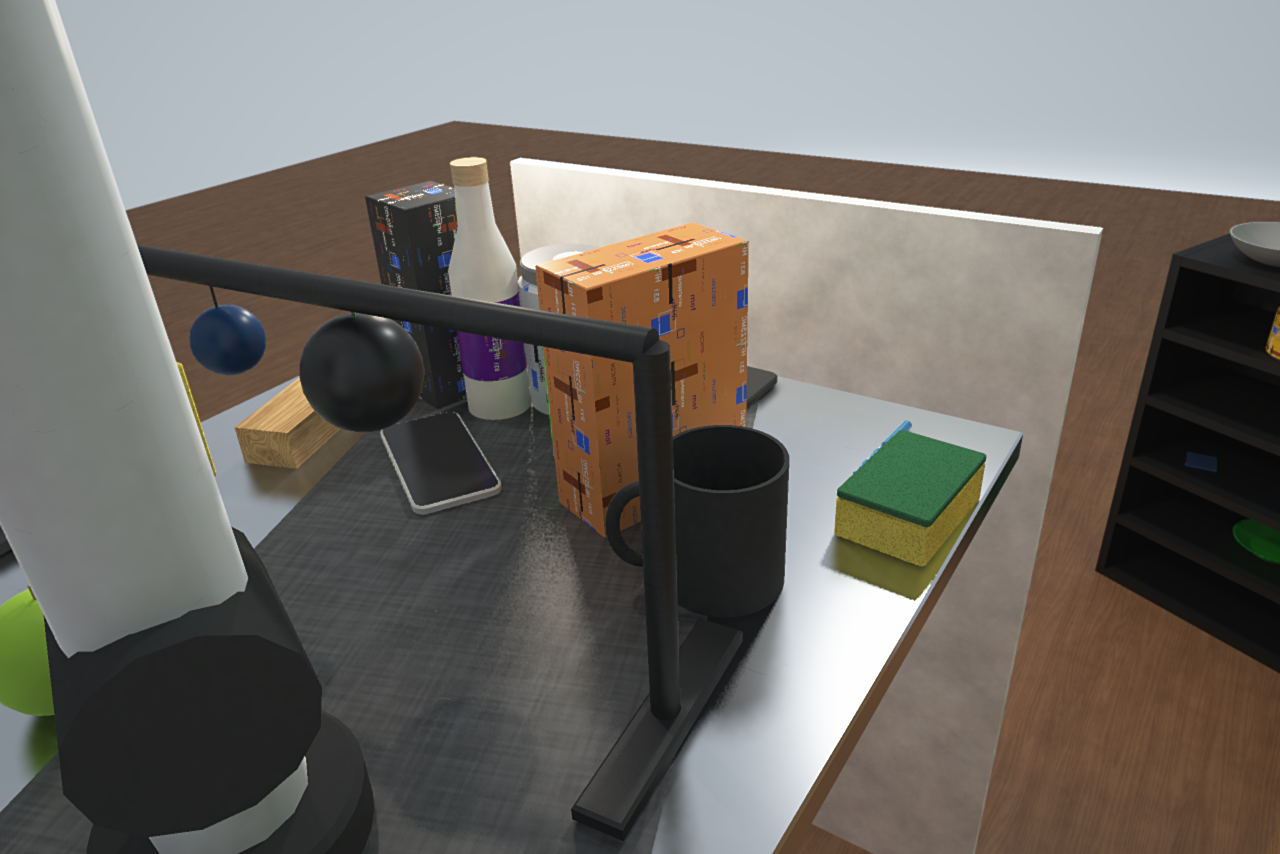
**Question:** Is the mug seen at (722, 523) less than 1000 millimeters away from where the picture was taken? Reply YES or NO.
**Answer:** YES

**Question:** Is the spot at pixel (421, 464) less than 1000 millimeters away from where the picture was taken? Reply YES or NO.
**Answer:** YES

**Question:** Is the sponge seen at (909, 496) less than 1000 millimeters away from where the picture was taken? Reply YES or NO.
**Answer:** YES

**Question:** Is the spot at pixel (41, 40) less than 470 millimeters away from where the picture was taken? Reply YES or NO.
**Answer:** YES

